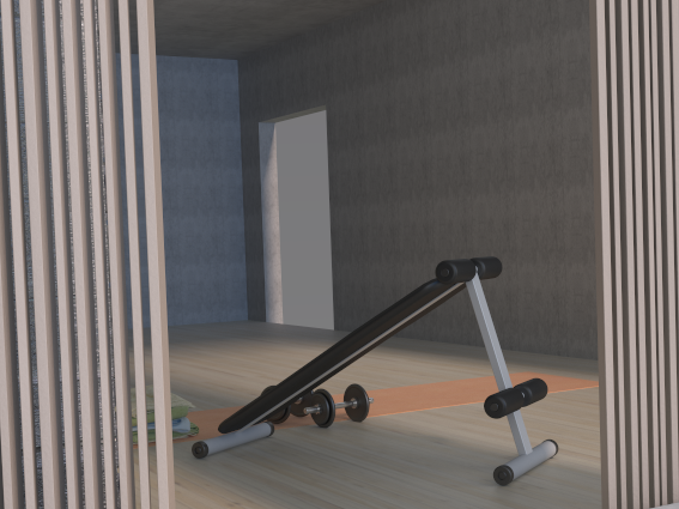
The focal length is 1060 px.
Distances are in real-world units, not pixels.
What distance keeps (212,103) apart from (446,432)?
289 inches

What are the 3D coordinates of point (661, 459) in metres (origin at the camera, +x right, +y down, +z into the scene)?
(0.67, 0.43, 2.20)

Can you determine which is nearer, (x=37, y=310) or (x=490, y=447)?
(x=37, y=310)

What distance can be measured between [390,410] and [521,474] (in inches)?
61.3

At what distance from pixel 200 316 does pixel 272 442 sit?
22.4 feet

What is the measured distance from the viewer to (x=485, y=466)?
378cm

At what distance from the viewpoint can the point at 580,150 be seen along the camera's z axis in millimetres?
6823

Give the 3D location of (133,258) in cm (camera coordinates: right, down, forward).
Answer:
(-32, 1, 164)

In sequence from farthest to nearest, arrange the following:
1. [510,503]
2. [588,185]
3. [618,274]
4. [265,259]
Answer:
1. [265,259]
2. [588,185]
3. [510,503]
4. [618,274]

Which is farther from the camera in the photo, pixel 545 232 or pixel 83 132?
pixel 545 232

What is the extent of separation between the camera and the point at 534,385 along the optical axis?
3.78m

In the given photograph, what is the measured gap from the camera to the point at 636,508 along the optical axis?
2.16 m

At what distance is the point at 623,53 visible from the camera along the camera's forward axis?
7.06ft

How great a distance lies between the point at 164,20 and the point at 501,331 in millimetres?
4050

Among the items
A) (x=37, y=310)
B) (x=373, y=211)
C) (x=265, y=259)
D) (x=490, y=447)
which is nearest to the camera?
(x=37, y=310)

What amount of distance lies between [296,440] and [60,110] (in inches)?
118

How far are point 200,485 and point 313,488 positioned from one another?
1.32 ft

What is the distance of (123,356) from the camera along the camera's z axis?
1648 mm

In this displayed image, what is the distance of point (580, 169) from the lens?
22.4 feet

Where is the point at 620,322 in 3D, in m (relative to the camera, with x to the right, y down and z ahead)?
(0.57, 0.14, 2.14)

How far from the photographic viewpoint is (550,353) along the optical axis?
7141 millimetres

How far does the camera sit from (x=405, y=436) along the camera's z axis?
441 centimetres

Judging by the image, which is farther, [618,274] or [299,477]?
[299,477]
